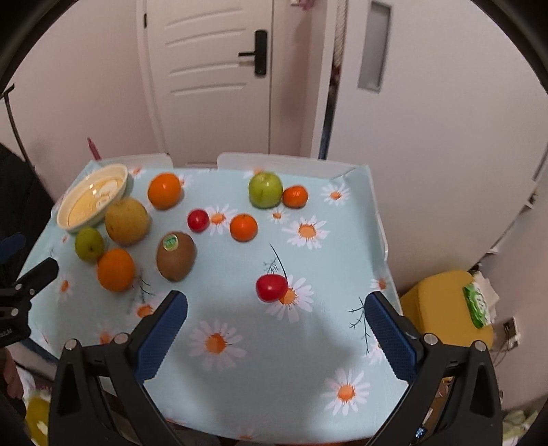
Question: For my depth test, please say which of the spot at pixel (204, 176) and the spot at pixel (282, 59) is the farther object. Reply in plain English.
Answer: It would be the spot at pixel (282, 59).

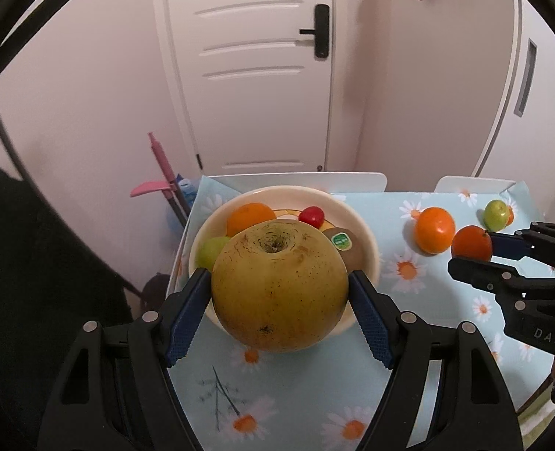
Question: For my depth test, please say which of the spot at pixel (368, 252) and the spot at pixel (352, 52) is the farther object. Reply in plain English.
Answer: It would be the spot at pixel (352, 52).

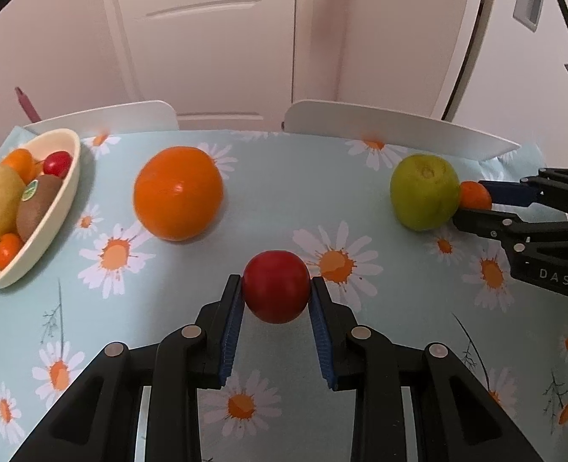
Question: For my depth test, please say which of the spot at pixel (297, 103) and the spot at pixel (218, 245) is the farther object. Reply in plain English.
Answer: It would be the spot at pixel (297, 103).

